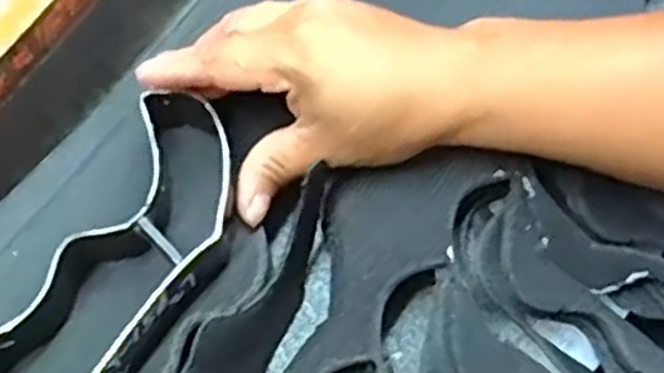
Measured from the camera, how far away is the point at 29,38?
0.373 meters

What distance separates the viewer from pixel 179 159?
41.3cm

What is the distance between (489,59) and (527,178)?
0.062 metres

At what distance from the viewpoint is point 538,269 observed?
380 mm

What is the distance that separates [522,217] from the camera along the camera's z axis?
1.268ft

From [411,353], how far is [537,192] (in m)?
0.094

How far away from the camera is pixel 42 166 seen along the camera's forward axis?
41.1 cm

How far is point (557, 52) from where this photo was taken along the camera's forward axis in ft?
1.175

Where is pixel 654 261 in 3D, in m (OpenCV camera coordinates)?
(0.145, 0.034, 0.379)

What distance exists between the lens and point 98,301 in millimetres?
378

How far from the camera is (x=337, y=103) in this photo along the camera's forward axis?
1.163 feet

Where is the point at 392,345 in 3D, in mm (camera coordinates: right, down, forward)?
(28, 75, 391)

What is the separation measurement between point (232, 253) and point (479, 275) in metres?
0.113

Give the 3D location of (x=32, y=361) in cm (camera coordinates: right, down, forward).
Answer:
(-13.3, 7.7, 36.6)

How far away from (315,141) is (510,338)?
128mm

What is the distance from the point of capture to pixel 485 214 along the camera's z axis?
413 millimetres

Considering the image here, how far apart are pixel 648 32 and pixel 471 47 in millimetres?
73

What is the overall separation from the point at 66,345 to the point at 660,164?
272mm
